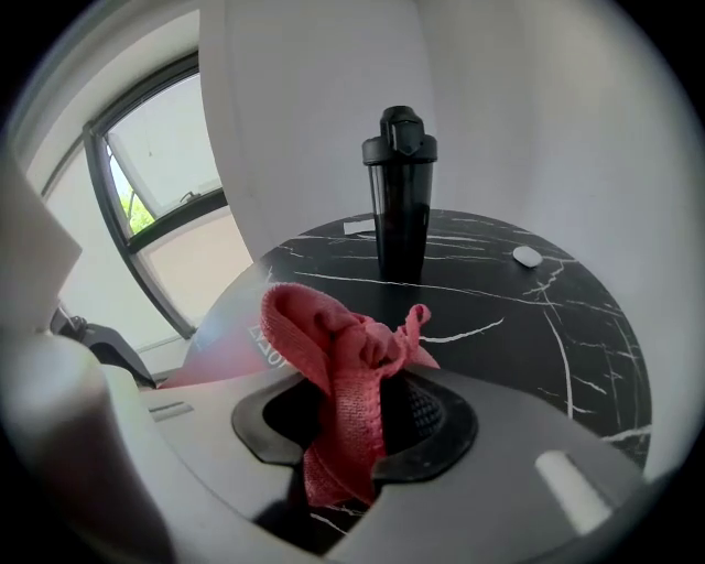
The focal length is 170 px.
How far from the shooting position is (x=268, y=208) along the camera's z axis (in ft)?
2.017

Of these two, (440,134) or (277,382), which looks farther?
(440,134)

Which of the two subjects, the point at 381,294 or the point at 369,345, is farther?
the point at 381,294

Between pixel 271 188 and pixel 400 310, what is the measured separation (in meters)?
0.673

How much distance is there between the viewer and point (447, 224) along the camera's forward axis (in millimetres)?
404

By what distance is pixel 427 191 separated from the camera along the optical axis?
171 mm

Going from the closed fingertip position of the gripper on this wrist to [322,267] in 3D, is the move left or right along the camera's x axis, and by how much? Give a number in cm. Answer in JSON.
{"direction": "left", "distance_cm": 5.2}

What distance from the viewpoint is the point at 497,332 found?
148mm

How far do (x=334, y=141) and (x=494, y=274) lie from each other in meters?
0.730

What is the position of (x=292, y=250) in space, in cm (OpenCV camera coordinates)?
(-15.1, -6.8, 39.6)

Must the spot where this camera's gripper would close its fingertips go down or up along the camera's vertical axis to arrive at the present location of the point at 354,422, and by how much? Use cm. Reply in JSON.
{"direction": "down", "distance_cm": 1.9}

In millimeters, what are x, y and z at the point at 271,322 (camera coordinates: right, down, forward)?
(-37, 20, 69)

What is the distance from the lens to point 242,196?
548 millimetres

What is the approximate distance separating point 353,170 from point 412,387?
0.800 m

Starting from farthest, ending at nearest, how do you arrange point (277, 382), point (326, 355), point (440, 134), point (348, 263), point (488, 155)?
point (440, 134), point (488, 155), point (348, 263), point (326, 355), point (277, 382)

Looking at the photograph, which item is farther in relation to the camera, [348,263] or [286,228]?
[286,228]

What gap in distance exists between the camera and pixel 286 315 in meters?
0.079

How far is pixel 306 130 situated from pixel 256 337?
2.429 feet

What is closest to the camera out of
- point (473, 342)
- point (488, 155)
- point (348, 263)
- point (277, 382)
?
point (277, 382)

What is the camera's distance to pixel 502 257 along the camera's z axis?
25.6 cm

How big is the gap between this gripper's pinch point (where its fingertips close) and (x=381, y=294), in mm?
134

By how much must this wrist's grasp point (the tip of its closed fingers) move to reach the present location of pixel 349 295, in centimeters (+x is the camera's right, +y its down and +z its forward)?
(0.2, -2.8, 12.9)

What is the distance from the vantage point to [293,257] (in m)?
0.365

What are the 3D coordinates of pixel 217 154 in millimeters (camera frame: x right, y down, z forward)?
(-503, -458, 427)

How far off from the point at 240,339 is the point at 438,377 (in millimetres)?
181

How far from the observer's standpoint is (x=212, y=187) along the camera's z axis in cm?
86.8

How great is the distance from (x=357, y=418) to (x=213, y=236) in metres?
1.230
